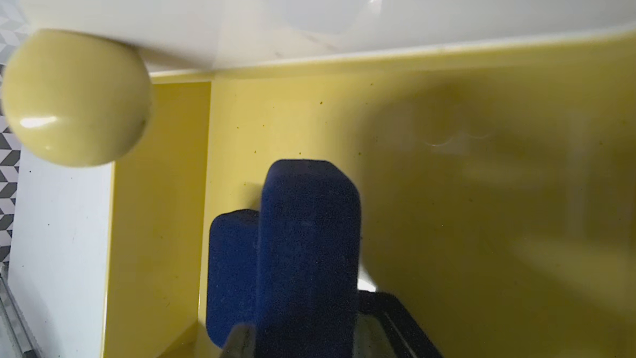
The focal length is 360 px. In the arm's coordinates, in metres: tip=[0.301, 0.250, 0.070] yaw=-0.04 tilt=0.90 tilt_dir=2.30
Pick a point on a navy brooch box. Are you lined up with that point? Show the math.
Navy brooch box: at (311, 280)
Spot straight below the gripper: (378, 289)
Offset right in the image ~ 0.016 m, ignoring height (the point only appears left of the landing spot because of the viewpoint)
Offset up in the image ~ 0.018 m
Image right, in the arm's axes = (cos(yaw), sin(yaw)) = (cos(-0.04), sin(-0.04)) = (0.999, -0.040)
Image up, in the arm's axes = (-sin(yaw), cos(yaw)) = (0.040, 0.999)
Move = offset right * image right + offset up * image up = 0.016 * (0.999, -0.040) + 0.018 * (0.040, 0.999) = (0.017, 0.017) m
New position = tip + move = (0.301, 0.250) + (0.017, 0.017) = (0.318, 0.267) m
Distance to move = sqrt(0.017**2 + 0.017**2) = 0.024 m
Lined up (within 0.02 m)? 0.024 >= 0.02, so no
